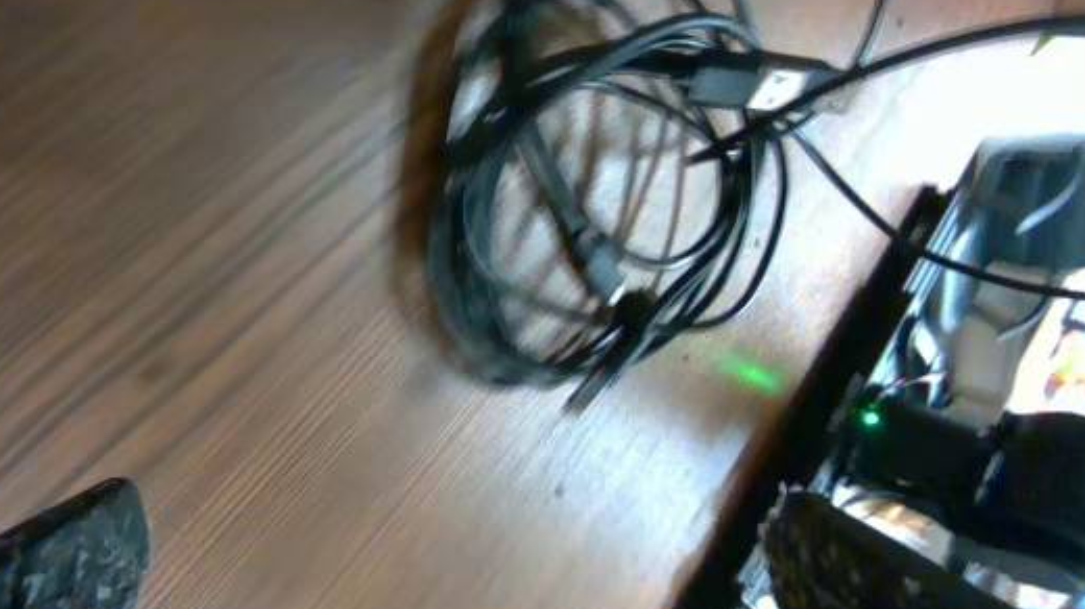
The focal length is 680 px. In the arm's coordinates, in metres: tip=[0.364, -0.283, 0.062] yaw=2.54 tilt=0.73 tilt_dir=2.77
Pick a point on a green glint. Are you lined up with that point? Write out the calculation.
Green glint: at (743, 368)
Where the gripper would land, going straight down: (247, 356)
Error right in the picture ≈ 0.259 m
Error up in the picture ≈ -0.083 m
Picture right, in the arm's axes = (cos(yaw), sin(yaw)) = (cos(2.54), sin(2.54)) = (-0.824, 0.566)
Picture up, in the arm's axes = (-sin(yaw), cos(yaw)) = (-0.566, -0.824)
Move = error right × picture right + error up × picture up = 0.259 × (-0.824, 0.566) + (-0.083) × (-0.566, -0.824) = (-0.166, 0.215) m
New position = tip + move = (0.364, -0.283) + (-0.166, 0.215) = (0.198, -0.068) m
Length of the move = √((-0.166)² + 0.215²) = 0.272 m
Lined up (within 0.02 m)? 0.272 ≥ 0.02, so no
